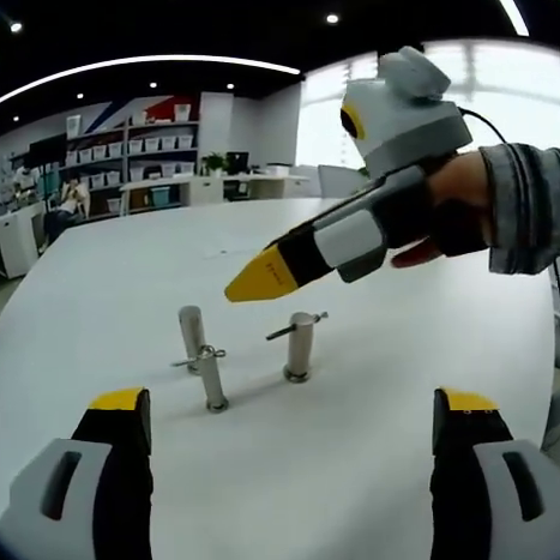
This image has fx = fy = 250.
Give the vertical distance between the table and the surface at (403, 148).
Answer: 7.7 inches
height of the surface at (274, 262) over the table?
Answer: 4.9 inches
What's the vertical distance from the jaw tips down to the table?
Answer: 3.0 inches
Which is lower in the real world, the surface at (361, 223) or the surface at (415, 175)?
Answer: The surface at (361, 223)
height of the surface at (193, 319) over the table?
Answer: 2.4 inches
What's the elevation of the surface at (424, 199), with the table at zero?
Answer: 6.8 inches
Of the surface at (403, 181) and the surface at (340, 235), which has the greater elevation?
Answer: The surface at (403, 181)
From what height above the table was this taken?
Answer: 7.1 inches
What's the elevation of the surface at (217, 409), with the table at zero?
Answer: 0.0 inches
